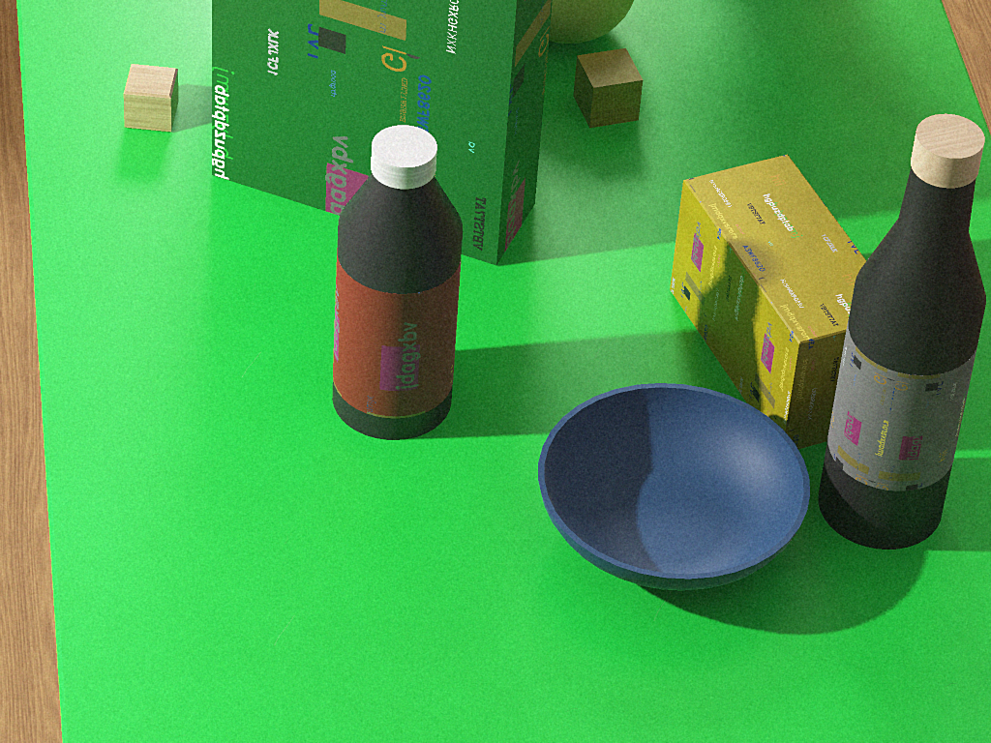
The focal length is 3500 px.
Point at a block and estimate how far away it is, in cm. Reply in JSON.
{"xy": [608, 87], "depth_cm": 185.4}
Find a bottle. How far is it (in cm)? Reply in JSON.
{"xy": [909, 352], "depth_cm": 157.0}
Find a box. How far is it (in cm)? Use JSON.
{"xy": [768, 288], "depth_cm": 167.4}
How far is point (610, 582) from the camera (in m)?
1.633
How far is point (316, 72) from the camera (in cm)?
174.8
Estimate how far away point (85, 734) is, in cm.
154.9
